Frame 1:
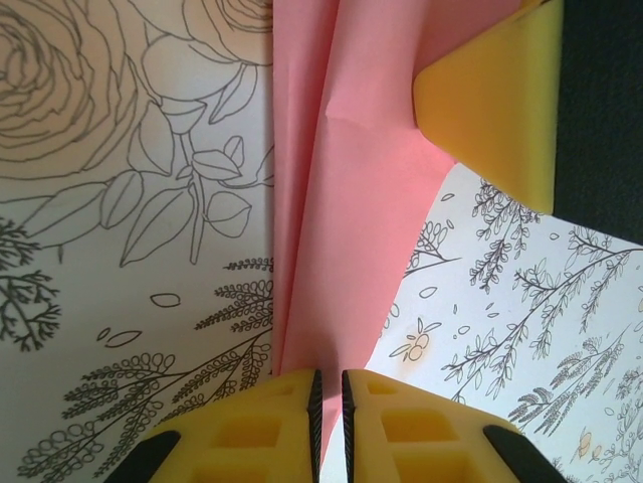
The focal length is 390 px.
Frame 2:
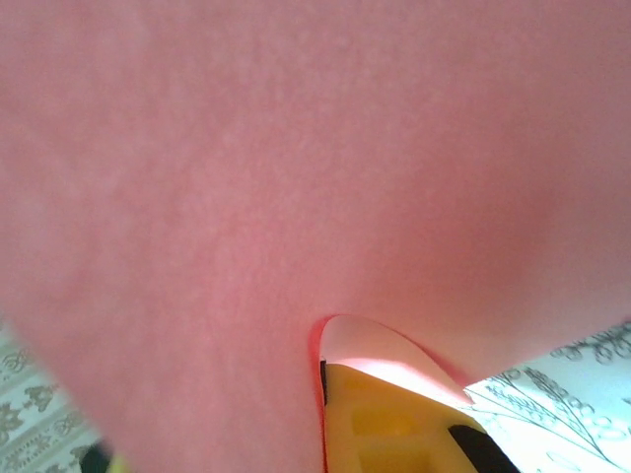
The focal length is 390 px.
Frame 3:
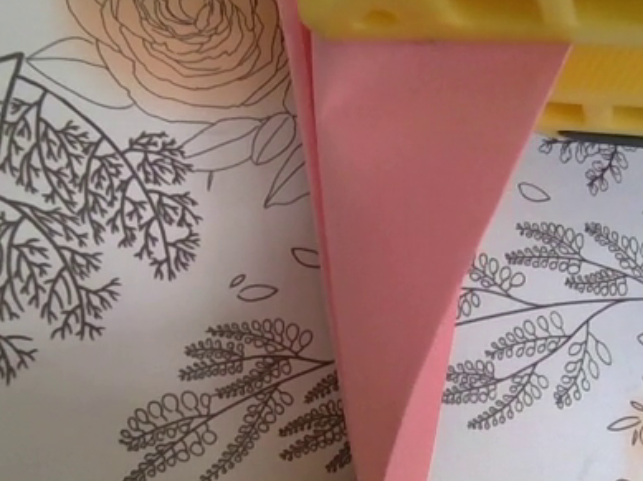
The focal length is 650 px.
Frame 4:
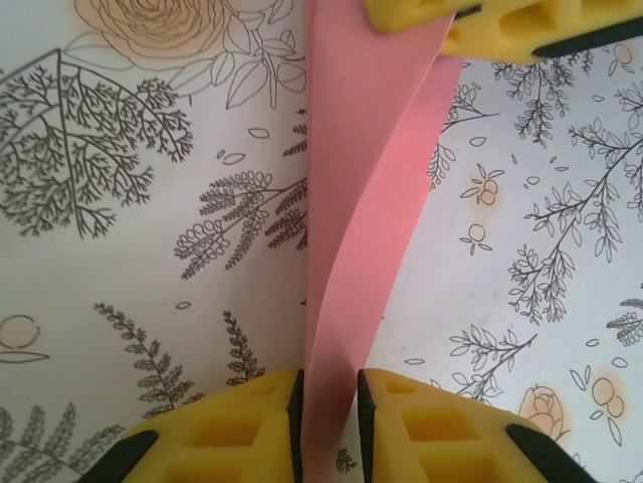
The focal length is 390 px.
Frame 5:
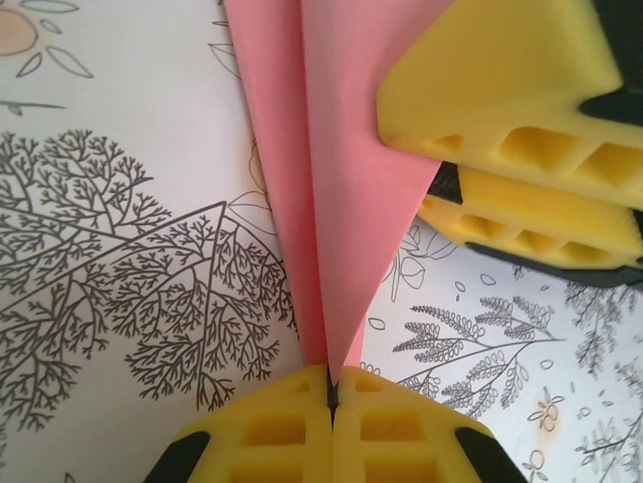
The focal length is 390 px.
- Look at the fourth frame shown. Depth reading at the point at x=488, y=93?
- 5.2 inches
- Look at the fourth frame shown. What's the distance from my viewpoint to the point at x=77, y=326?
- 3.4 inches
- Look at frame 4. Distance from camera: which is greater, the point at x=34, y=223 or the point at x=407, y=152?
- the point at x=407, y=152
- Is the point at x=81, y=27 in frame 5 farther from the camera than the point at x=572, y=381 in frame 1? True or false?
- false
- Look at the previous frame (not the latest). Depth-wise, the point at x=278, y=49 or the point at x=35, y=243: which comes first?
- the point at x=35, y=243
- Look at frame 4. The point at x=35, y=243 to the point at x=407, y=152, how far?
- 3.8 inches
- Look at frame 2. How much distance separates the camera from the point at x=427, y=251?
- 3.4 inches
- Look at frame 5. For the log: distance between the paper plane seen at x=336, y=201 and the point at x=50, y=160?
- 2.5 inches
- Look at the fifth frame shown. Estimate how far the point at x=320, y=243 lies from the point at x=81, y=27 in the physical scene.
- 3.0 inches
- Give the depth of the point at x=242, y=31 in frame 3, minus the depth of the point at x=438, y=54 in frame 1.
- 1.1 inches
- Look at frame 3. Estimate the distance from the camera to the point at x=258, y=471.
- 3.6 inches
